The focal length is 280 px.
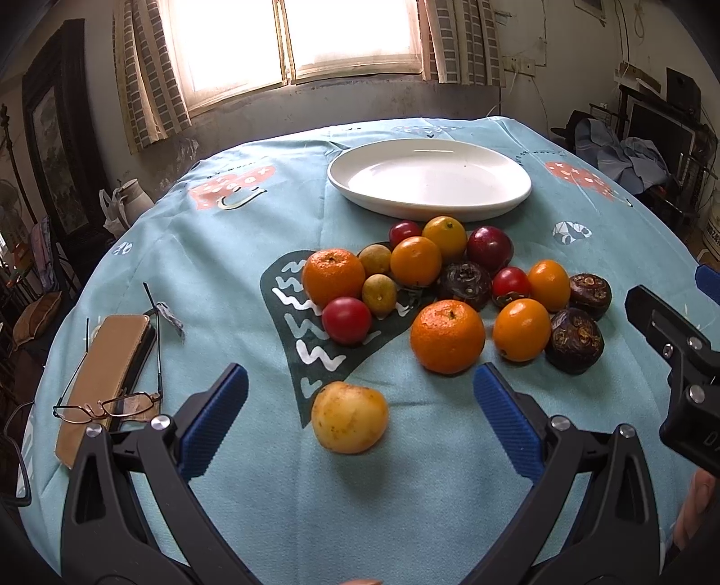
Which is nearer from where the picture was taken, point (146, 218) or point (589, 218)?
point (589, 218)

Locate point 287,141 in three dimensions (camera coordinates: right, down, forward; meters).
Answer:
(-0.166, -0.331, 0.561)

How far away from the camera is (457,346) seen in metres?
0.139

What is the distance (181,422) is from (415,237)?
180 millimetres

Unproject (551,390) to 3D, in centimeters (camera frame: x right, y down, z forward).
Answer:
(11.7, 6.4, 13.0)

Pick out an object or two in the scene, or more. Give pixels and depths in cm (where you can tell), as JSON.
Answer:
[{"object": "yellow fruit", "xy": [348, 416], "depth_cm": 11.3}, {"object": "tabletop", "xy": [234, 517]}, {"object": "large orange", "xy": [447, 337], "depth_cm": 14.0}, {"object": "tan case", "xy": [105, 373]}, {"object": "white plate", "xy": [429, 180], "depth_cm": 33.7}]

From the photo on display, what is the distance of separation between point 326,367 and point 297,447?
5.3 cm

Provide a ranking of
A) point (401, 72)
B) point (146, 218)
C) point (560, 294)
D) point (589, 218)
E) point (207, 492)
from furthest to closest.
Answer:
point (401, 72)
point (146, 218)
point (589, 218)
point (560, 294)
point (207, 492)

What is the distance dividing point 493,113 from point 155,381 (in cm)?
138.1

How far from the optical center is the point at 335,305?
0.173 meters

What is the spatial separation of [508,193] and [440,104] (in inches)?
38.06

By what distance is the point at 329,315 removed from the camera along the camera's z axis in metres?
0.171

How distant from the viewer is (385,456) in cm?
12.2

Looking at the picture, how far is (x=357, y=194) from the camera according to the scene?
0.258 m

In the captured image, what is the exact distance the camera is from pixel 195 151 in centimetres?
96.2

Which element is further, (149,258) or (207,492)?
(149,258)

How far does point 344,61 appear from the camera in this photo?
0.839 m

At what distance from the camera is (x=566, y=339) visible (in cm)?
13.4
